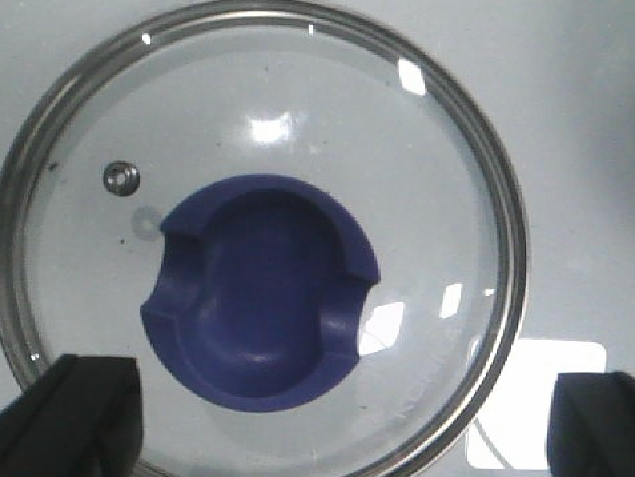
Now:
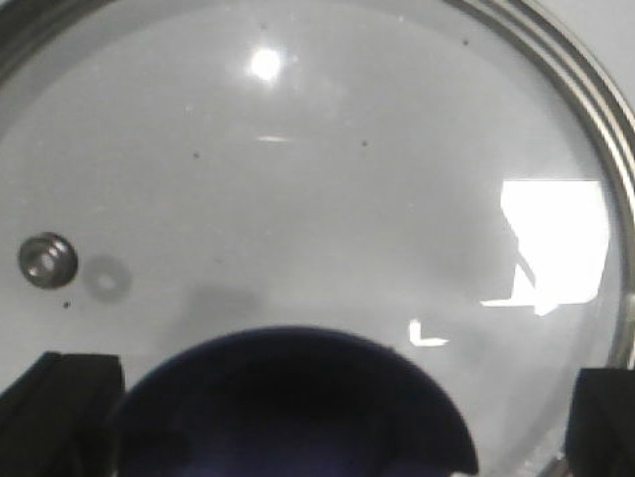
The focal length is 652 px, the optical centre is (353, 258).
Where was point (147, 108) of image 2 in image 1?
[190, 109]
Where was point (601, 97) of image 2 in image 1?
[472, 116]
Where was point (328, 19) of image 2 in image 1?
[304, 62]
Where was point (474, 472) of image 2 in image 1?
[376, 279]
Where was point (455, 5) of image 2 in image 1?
[381, 58]
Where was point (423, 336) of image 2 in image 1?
hidden
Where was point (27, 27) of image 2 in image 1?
[127, 53]
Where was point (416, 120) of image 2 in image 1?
[358, 126]
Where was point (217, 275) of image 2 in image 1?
hidden
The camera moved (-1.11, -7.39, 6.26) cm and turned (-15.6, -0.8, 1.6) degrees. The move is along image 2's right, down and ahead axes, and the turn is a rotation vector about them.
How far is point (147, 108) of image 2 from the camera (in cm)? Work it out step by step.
Match in image 1: (190, 109)
Lens distortion: small
Corrected for the turn = (190, 109) rotated by (15.6, 0.8, -1.6) degrees = (176, -89)
Parallax in y = -89 - 108 = -197 px
Pixels from centre = -89 - 258 = -347 px
Depth = (focal length * move down - pixels from centre * move ahead) / parallax = (652 * (-7.39) - (-347) * 6.26) / (-197) = (-4818.28 - (-2172.22)) / (-197) = -2646.06 / (-197) = 13.4 cm
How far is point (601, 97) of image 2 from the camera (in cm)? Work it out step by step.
Match in image 1: (472, 116)
Lens distortion: small
Corrected for the turn = (472, 116) rotated by (15.6, 0.8, -1.6) degrees = (488, -92)
Parallax in y = -92 - 97 = -189 px
Pixels from centre = -92 - 258 = -350 px
Depth = (focal length * move down - pixels from centre * move ahead) / parallax = (652 * (-7.39) - (-350) * 6.26) / (-189) = (-4818.28 - (-2191)) / (-189) = -2627.28 / (-189) = 13.9 cm
